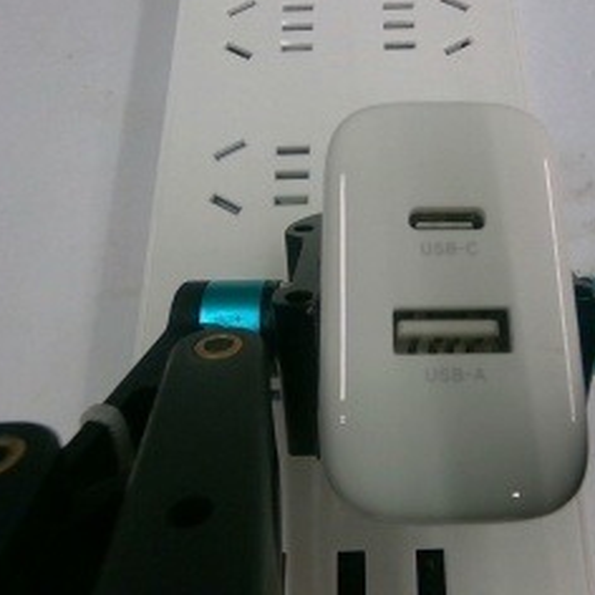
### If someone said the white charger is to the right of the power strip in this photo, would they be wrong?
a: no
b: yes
a

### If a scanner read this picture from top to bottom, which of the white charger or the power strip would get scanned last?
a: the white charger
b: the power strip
a

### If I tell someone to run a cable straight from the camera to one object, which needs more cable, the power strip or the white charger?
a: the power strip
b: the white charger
a

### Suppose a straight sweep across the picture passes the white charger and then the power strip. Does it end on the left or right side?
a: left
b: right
a

